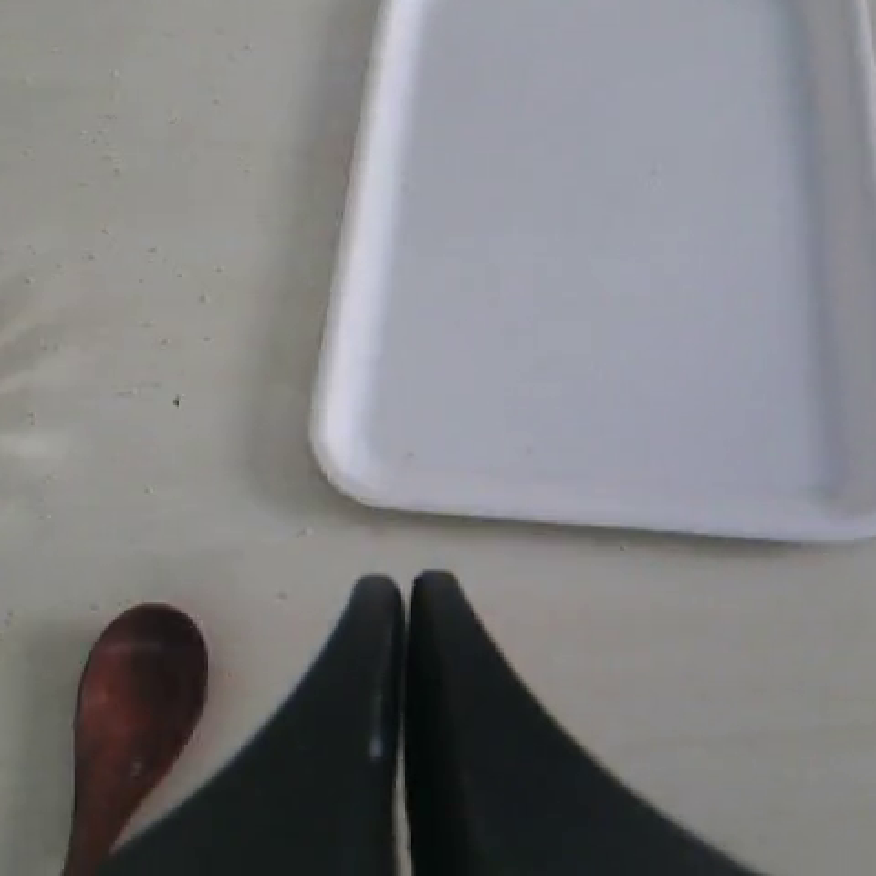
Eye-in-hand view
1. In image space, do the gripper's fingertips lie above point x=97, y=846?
Yes
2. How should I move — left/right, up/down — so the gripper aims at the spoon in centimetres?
8.1 cm to the left, then 10.7 cm down
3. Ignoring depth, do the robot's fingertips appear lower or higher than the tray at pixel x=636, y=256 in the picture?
Lower
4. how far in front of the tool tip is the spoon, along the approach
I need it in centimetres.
About 12.1 cm
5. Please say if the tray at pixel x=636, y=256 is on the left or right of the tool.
Right
